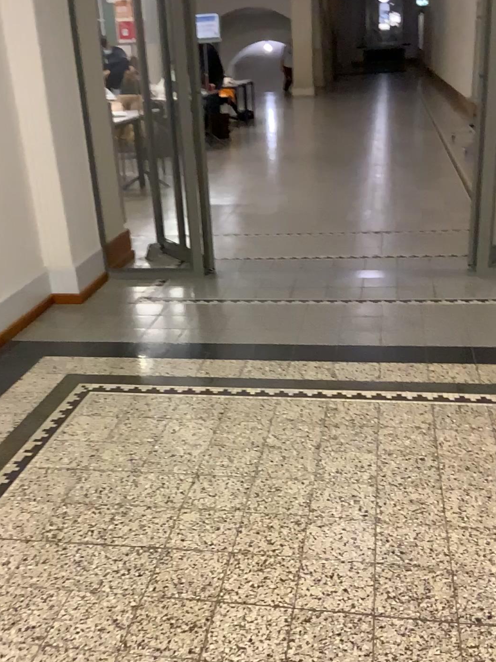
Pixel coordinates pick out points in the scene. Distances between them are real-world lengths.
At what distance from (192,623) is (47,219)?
2943 mm

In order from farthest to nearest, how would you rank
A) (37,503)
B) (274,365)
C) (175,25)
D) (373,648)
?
1. (175,25)
2. (274,365)
3. (37,503)
4. (373,648)

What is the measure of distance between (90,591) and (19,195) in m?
2.76

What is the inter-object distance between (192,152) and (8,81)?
44.0 inches

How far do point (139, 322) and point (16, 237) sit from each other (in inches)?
34.1

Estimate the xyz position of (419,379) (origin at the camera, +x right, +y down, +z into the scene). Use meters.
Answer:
(0.72, 0.20, 3.17)

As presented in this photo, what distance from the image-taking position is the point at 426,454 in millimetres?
2597

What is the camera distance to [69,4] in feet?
14.4

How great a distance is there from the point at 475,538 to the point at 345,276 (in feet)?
8.29

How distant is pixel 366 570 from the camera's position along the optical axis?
2.03 m

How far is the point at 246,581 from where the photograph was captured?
2.02 m

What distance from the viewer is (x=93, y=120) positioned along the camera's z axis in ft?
15.6

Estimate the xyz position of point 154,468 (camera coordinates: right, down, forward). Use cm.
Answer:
(-32, 47, 259)

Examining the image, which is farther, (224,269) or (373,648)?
(224,269)

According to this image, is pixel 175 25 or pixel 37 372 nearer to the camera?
pixel 37 372

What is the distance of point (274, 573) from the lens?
80.3 inches

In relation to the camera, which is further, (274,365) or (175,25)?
(175,25)

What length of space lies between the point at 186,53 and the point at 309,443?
9.01 ft

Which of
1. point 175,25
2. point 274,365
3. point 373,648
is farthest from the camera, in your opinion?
point 175,25

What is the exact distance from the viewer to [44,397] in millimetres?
3178

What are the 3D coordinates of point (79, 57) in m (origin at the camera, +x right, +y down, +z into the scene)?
(-1.01, -1.64, 4.53)

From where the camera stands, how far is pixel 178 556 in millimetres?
2130

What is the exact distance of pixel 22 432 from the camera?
114 inches
